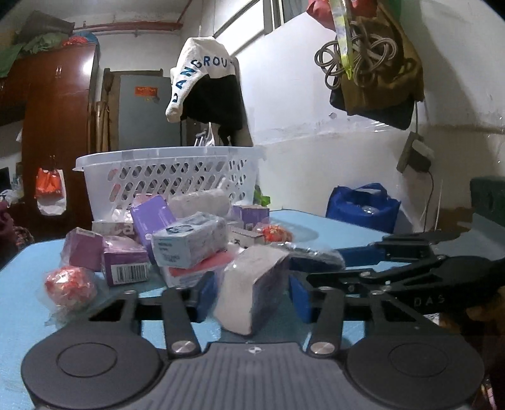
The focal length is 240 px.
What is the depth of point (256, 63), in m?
1.168
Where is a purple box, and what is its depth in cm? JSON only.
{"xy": [251, 215], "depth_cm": 30.1}
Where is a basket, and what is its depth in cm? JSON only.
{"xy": [116, 177], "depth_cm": 24.8}
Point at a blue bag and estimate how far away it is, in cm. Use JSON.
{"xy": [349, 205], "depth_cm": 73.5}
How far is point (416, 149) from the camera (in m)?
0.533
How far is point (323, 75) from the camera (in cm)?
81.2
